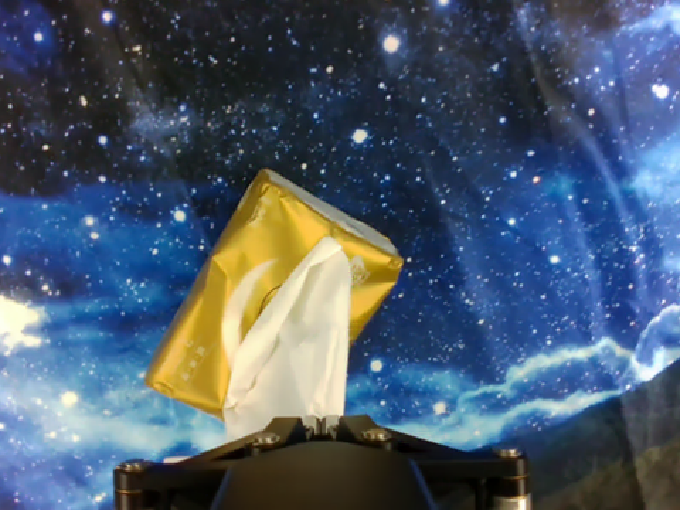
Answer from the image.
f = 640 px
The surface at column 643, row 282 lies at roughly 16 inches from the camera.
The surface at column 410, row 293 lies at roughly 16 inches from the camera.
The surface at column 146, row 109 lies at roughly 14 inches from the camera.
The surface at column 51, row 155 lies at roughly 14 inches from the camera.
The surface at column 473, row 95 lies at roughly 15 inches from the camera.
The surface at column 445, row 44 lies at roughly 15 inches from the camera.
The surface at column 522, row 122 lies at roughly 15 inches from the camera.
A straight line from the surface at column 51, row 155 to the surface at column 473, row 95 would be 10 inches long.
